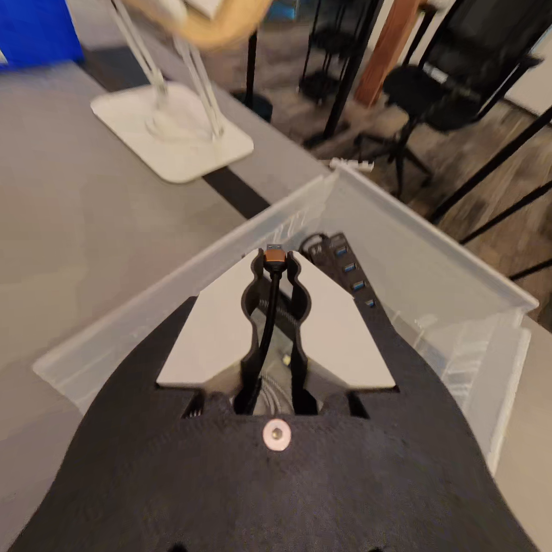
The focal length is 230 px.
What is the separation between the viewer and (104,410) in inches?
2.25

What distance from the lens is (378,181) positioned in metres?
1.685

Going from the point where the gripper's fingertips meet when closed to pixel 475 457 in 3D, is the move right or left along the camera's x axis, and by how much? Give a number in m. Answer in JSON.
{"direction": "right", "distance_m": 0.043}

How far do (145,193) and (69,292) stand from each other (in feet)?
0.487

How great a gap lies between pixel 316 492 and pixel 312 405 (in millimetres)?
192

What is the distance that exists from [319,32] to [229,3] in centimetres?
236.2

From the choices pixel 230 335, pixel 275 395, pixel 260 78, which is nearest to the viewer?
pixel 230 335

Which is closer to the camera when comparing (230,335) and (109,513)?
(109,513)

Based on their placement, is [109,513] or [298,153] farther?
[298,153]

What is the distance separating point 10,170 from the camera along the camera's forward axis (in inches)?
11.14

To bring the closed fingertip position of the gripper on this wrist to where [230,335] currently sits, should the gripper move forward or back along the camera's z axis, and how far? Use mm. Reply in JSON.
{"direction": "back", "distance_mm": 75}

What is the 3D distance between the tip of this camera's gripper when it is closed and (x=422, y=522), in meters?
0.129

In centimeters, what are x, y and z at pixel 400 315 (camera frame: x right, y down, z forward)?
(15.3, 4.9, 28.4)

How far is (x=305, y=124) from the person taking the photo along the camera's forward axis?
1898 mm

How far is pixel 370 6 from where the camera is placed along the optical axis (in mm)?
1239

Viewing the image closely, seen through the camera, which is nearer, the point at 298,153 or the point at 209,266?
the point at 209,266

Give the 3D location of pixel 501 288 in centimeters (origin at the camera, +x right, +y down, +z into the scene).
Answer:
(19.6, 1.1, 20.1)

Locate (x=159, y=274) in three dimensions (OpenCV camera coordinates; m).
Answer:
(-0.128, -0.002, 0.255)

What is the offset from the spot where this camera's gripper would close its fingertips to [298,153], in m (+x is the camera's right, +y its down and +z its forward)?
(0.038, -0.195, 0.246)

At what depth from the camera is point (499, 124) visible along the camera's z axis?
8.411 ft

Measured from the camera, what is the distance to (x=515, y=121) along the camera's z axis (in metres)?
2.659

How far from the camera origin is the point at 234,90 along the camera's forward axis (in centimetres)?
179.8

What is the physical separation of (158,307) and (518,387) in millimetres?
388

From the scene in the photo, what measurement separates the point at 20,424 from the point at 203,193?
0.938ft

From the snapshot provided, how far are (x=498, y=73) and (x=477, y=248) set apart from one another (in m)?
0.959

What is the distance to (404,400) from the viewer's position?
6.0cm

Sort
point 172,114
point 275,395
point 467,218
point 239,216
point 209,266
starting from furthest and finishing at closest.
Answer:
1. point 467,218
2. point 172,114
3. point 239,216
4. point 275,395
5. point 209,266
